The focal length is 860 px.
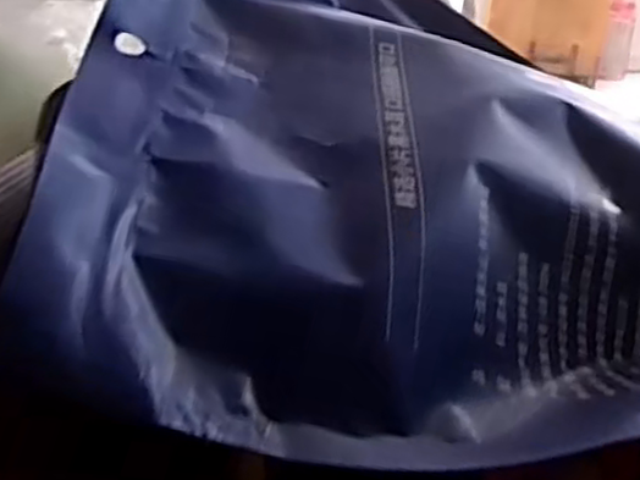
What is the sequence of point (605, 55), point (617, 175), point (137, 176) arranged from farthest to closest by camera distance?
1. point (605, 55)
2. point (617, 175)
3. point (137, 176)

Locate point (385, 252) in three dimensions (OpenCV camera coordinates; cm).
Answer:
(1.7, 0.3, 21.9)

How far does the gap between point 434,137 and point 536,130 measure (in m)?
0.044

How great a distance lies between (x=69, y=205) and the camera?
0.631ft

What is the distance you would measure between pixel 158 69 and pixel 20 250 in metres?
0.089

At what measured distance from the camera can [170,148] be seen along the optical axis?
22.4cm

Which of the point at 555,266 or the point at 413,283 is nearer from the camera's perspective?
the point at 413,283

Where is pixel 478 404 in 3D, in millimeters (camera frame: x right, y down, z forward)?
(40, 42, 216)

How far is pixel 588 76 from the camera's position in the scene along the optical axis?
2.038m

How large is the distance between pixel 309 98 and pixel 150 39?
47mm

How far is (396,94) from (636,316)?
10.8 cm

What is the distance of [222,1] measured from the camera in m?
0.290

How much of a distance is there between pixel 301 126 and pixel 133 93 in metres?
0.045

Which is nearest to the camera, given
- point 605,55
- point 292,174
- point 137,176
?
point 137,176

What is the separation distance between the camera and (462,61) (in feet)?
0.953

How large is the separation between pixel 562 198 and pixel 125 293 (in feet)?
0.470

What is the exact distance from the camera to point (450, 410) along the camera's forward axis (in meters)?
0.209

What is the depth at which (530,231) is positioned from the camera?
25.6 cm

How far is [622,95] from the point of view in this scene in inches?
80.63

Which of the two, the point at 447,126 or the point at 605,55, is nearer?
the point at 447,126

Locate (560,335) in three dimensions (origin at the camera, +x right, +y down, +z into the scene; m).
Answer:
(0.072, 0.029, 0.253)

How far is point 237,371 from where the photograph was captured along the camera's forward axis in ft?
0.621

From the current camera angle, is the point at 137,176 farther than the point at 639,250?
No
